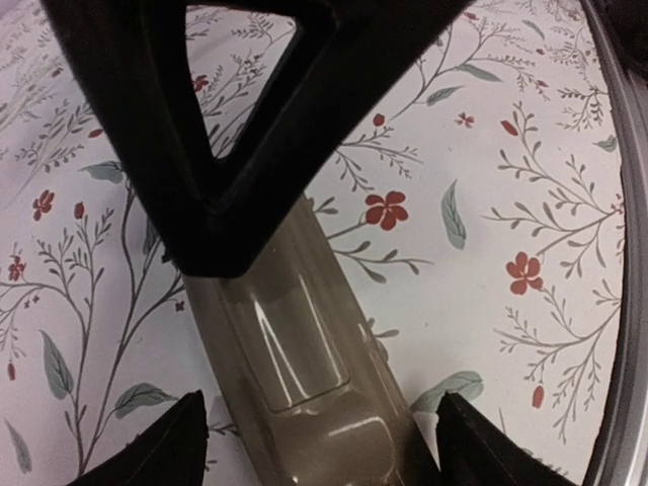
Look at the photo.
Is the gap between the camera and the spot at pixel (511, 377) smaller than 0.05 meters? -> No.
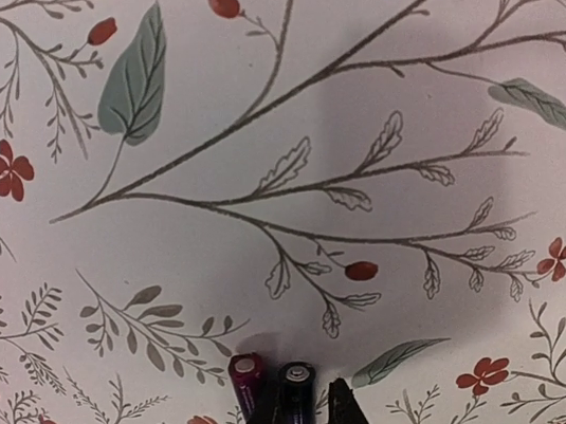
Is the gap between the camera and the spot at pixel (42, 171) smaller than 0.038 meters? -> No.
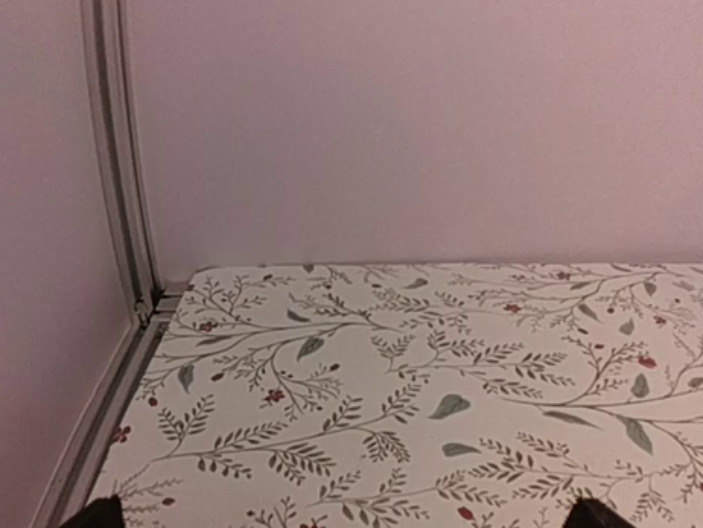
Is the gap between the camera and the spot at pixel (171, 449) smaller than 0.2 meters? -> No.
